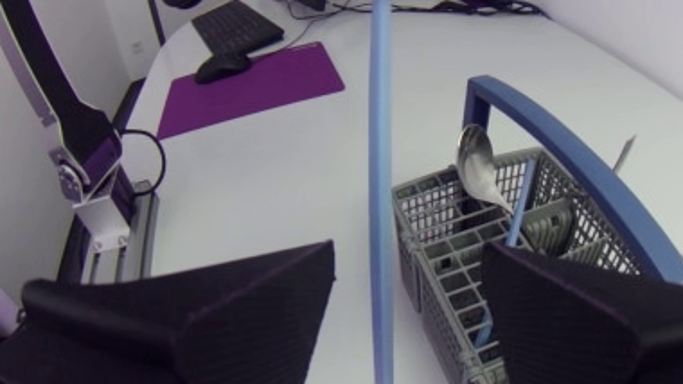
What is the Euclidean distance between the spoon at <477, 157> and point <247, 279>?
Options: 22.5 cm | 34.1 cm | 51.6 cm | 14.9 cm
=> 22.5 cm
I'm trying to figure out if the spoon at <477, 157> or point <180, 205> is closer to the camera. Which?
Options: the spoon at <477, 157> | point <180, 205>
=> the spoon at <477, 157>
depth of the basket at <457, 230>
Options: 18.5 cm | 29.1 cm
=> 29.1 cm
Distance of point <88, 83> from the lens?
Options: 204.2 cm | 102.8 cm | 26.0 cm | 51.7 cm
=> 204.2 cm
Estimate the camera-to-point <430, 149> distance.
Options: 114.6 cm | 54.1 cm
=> 54.1 cm
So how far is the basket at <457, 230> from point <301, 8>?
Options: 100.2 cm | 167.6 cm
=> 100.2 cm
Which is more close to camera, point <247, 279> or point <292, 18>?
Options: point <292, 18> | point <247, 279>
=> point <247, 279>
